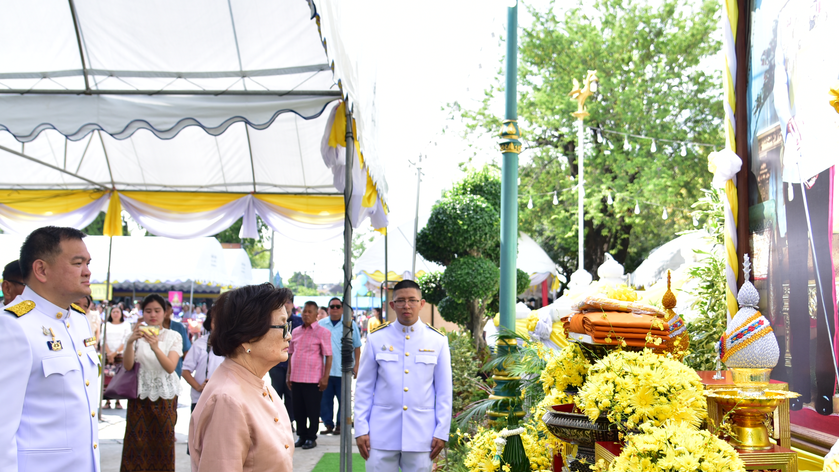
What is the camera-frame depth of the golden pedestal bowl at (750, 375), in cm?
267.8
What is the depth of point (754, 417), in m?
2.658
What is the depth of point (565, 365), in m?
3.018
